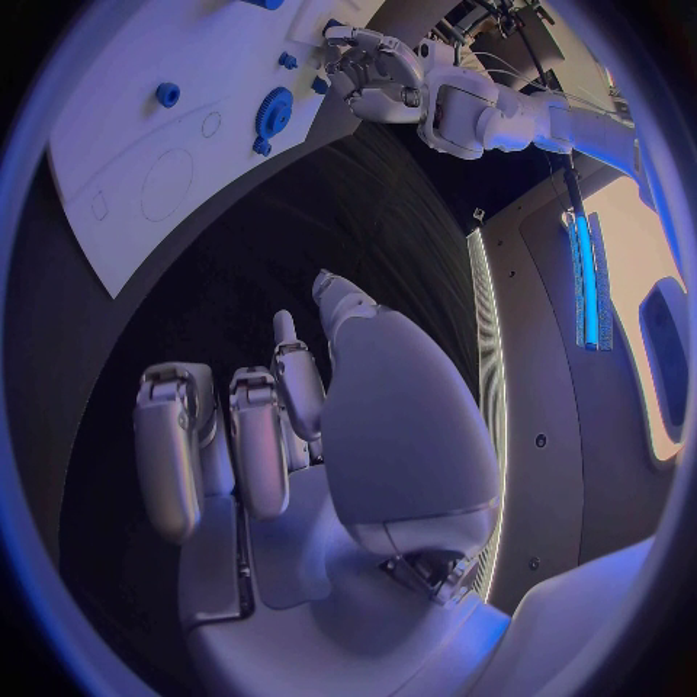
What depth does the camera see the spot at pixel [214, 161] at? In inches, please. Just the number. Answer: 6.1
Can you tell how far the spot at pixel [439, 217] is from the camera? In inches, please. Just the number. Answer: 78.6
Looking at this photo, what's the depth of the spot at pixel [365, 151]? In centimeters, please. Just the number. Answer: 134.6
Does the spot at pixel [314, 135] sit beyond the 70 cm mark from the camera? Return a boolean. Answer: False
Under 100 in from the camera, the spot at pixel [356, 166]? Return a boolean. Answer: True
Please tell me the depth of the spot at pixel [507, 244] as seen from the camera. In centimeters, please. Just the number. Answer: 181.7
